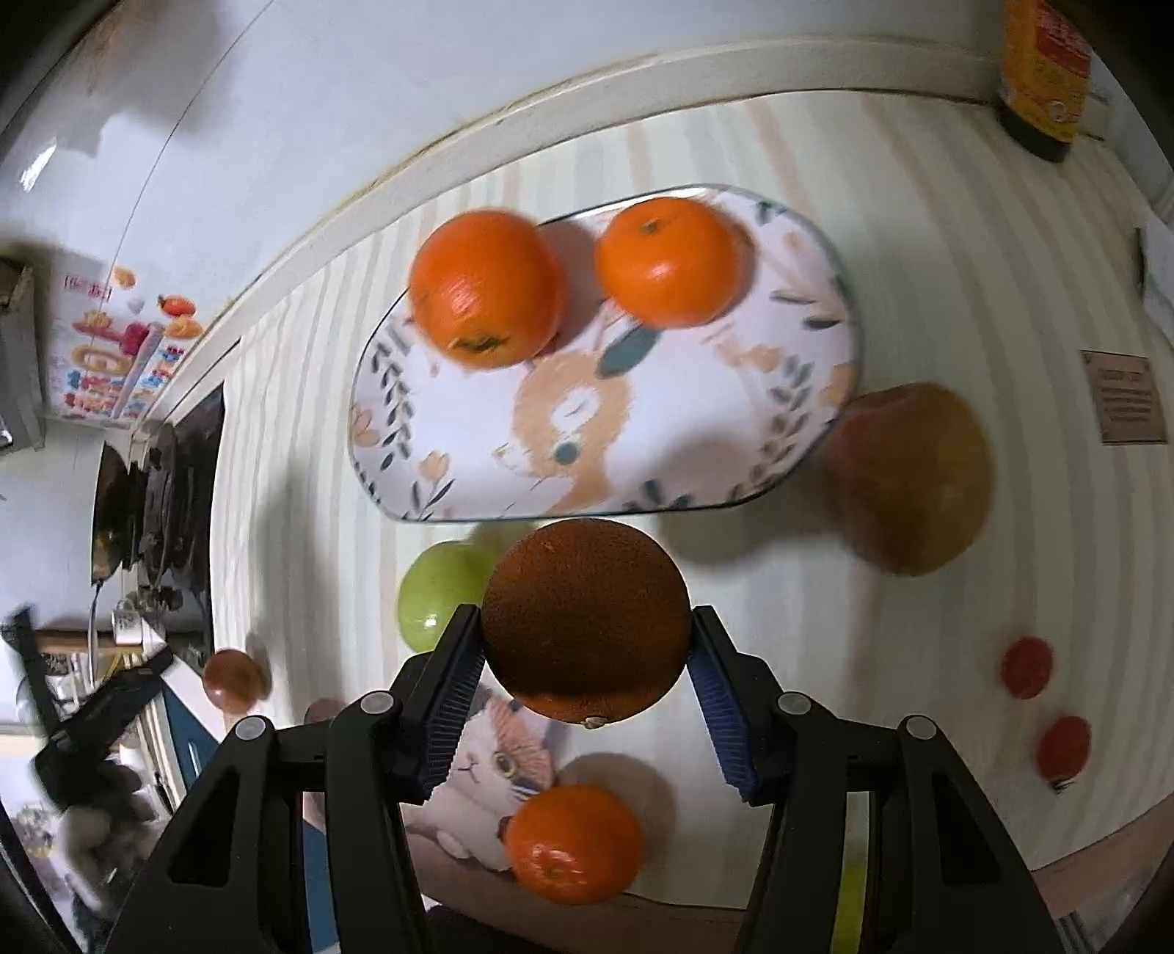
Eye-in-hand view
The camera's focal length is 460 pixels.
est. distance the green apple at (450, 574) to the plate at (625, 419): 10.0 centimetres
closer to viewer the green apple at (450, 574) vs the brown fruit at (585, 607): the brown fruit
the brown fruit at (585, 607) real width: 4.6 centimetres
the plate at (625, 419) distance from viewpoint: 19.6 centimetres
